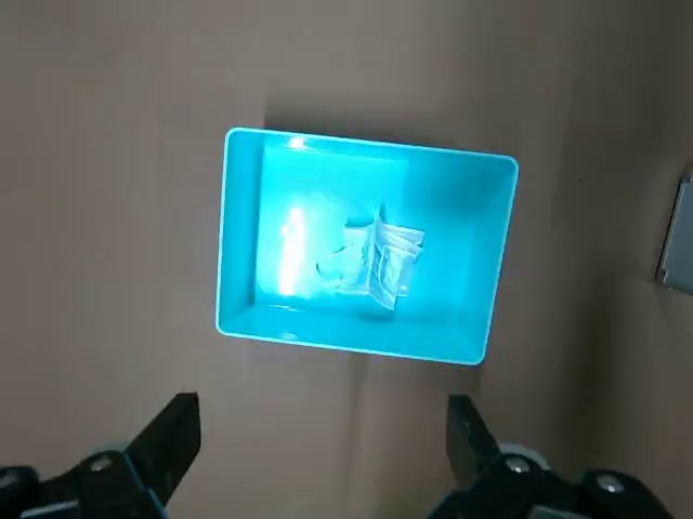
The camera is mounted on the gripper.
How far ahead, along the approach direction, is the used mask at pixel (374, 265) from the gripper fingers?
17 inches.
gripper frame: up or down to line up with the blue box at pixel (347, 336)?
Down.
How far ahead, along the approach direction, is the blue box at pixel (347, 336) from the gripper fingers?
14 inches.
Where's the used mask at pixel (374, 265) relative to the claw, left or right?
Right.
